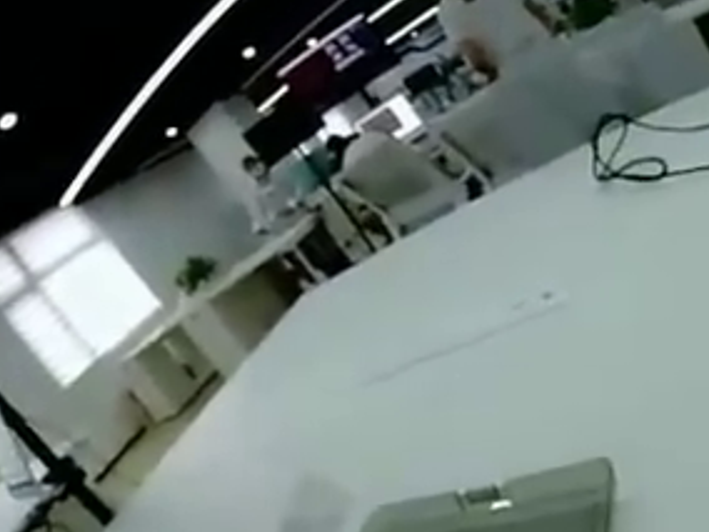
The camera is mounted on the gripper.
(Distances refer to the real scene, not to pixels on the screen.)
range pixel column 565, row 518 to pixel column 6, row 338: 16.6 ft.
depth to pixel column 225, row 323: 12.3 ft.
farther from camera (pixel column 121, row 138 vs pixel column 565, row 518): Pixel column 121, row 138.
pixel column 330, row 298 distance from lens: 3.8 ft.
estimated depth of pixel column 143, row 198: 18.8 ft.
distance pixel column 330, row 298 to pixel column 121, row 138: 16.4 ft.
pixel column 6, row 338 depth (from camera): 13.3 ft.
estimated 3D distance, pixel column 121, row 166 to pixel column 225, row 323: 9.6 ft.
